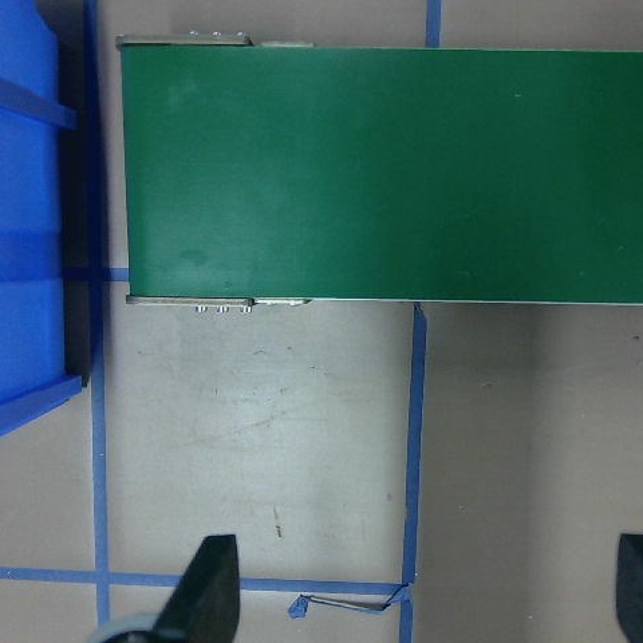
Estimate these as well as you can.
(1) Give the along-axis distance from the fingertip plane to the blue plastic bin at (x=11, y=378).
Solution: About 229 millimeters
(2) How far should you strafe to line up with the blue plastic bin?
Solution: Left: 249 millimeters
